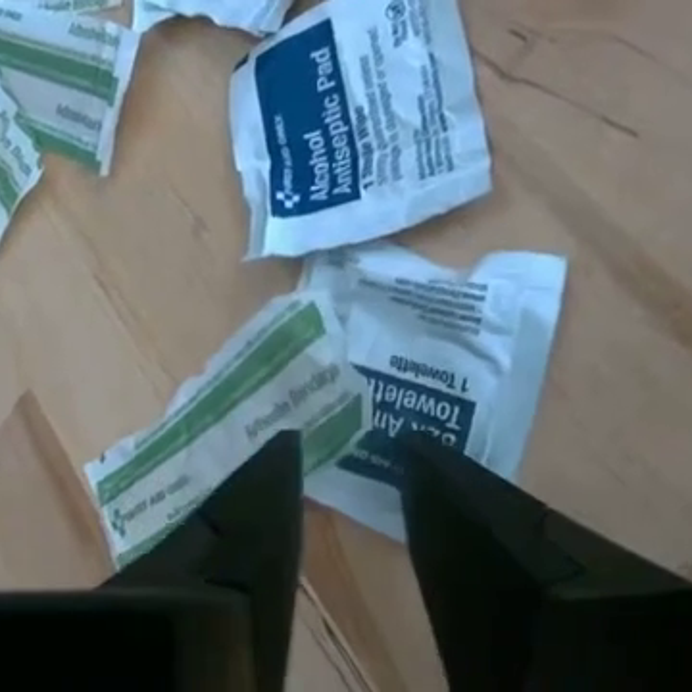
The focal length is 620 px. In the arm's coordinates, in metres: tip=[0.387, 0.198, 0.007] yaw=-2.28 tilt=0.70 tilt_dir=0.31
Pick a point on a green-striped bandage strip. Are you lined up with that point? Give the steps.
Green-striped bandage strip: pixel (233, 427)
Spot straight below the gripper: (386, 443)
Gap right in the picture ≈ -0.038 m
Gap up in the picture ≈ -0.001 m
Picture right, in the arm's axes = (cos(yaw), sin(yaw)) = (cos(-2.28), sin(-2.28)) = (-0.651, -0.759)
Picture up, in the arm's axes = (-sin(yaw), cos(yaw)) = (0.759, -0.651)
Move = gap right * picture right + gap up * picture up = -0.038 * (-0.651, -0.759) + (-0.001) * (0.759, -0.651) = (0.024, 0.029) m
Goal = tip + move = (0.387, 0.198) + (0.024, 0.029) = (0.411, 0.227) m
Distance to move = sqrt(0.024^2 + 0.029^2) = 0.038 m
Lined up (within 0.02 m)? 0.038 >= 0.02, so no
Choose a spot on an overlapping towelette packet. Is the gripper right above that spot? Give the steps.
Overlapping towelette packet: pixel (452, 366)
Spot straight below the gripper: (386, 443)
Gap right in the picture ≈ 0.012 m
Gap up in the picture ≈ 0.015 m
Picture right, in the arm's axes = (cos(yaw), sin(yaw)) = (cos(-2.28), sin(-2.28)) = (-0.651, -0.759)
Picture up, in the arm's axes = (-sin(yaw), cos(yaw)) = (0.759, -0.651)
Move = gap right * picture right + gap up * picture up = 0.012 * (-0.651, -0.759) + 0.015 * (0.759, -0.651) = (0.004, -0.019) m
Goal = tip + move = (0.387, 0.198) + (0.004, -0.019) = (0.391, 0.179) m
Distance to move = sqrt(0.004^2 + (-0.019)^2) = 0.019 m
Lined up (within 0.02 m)? 0.019 < 0.02, so yes
